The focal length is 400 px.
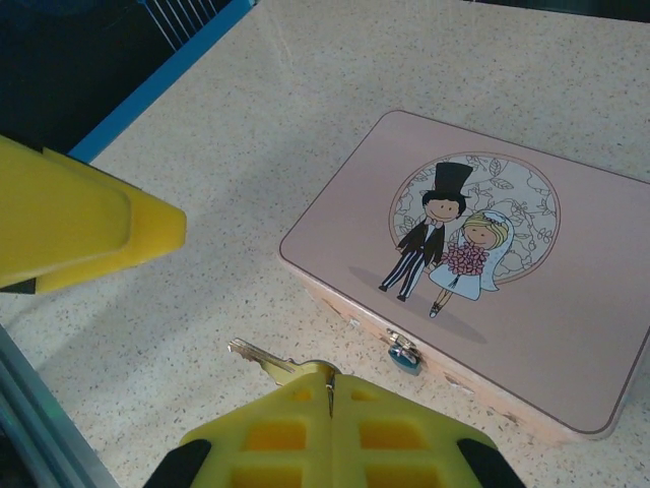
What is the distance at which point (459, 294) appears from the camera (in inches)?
10.31

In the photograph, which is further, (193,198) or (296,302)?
(193,198)

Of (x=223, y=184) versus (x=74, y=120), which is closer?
(x=223, y=184)

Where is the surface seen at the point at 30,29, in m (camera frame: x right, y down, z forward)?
(-0.407, -0.300, 0.543)

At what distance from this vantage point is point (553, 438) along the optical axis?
260 mm

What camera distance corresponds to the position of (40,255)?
84 mm

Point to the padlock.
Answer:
(403, 354)

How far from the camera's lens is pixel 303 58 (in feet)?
1.92

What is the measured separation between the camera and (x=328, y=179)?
1.494 feet

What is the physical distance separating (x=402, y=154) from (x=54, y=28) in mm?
558

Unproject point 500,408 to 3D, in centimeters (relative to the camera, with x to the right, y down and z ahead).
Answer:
(12.6, 11.6, 28.7)

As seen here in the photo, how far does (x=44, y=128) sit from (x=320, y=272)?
56.4 cm

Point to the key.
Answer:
[266,361]

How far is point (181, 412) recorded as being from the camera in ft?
1.19

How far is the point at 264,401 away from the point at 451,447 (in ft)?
0.12

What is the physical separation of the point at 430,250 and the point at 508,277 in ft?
0.18

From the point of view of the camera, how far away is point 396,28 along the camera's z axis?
22.15 inches

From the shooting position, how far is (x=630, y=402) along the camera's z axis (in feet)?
0.92

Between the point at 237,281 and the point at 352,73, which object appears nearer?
the point at 237,281
